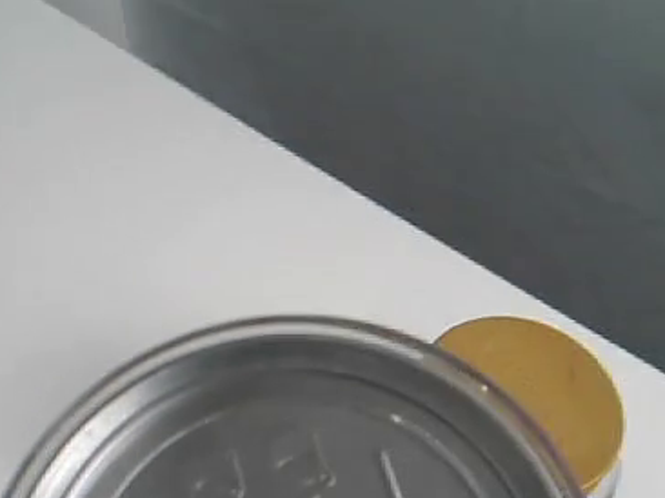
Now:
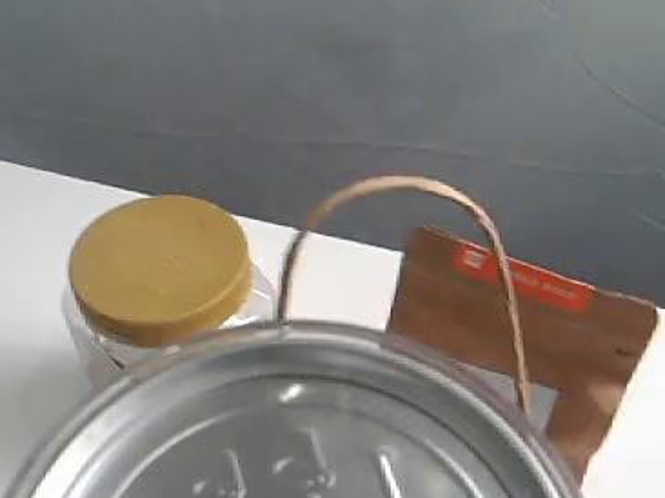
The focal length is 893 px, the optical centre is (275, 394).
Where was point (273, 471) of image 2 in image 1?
moved
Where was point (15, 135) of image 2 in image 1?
[249, 83]
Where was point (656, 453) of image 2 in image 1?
out of view
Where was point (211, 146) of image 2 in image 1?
[459, 161]
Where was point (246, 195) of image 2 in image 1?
[474, 219]
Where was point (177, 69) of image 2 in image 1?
[459, 76]
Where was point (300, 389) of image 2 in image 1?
moved
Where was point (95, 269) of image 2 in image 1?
hidden
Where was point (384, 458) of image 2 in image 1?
moved
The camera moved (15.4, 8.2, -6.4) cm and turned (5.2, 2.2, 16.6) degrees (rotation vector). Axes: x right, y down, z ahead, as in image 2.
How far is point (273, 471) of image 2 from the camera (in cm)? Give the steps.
In image 1: it moved, so can't triangulate
Depth by eye ≈ 11.0 cm
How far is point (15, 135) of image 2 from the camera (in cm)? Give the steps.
In image 1: (249, 83)
Lens distortion: small
Corrected for the turn = (249, 83) rotated by (-5.2, -2.2, -16.6) degrees = (142, 194)
Parallax in x = 142 - 15 = 127 px
Pixels from centre = 142 - 275 = -133 px
Depth = (focal length × move right - pixels from centre × move ahead) / parallax = (893 × 15.4 - (-133) × (-6.4)) / 127 = (13752.2 - 851.2) / 127 = 12901 / 127 = 101.6 cm
